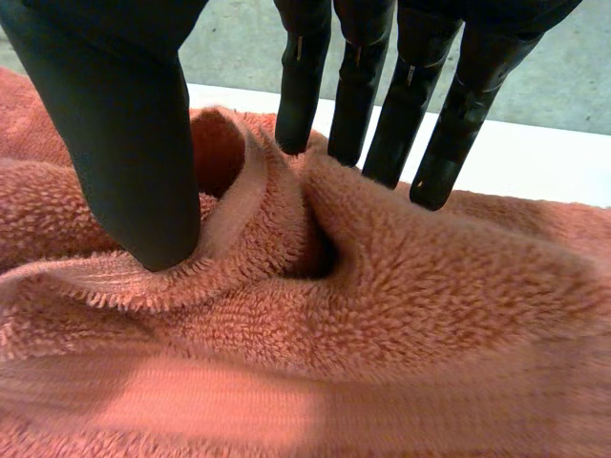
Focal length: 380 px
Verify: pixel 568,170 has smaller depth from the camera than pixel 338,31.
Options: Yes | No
Yes

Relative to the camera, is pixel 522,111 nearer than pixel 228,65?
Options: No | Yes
Yes

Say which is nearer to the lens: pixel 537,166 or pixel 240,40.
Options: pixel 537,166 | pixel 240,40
pixel 537,166

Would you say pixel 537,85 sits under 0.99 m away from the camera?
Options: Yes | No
Yes

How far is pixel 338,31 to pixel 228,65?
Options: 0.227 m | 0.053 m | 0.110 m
0.227 m

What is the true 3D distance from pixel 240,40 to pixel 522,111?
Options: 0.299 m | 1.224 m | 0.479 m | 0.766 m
0.479 m

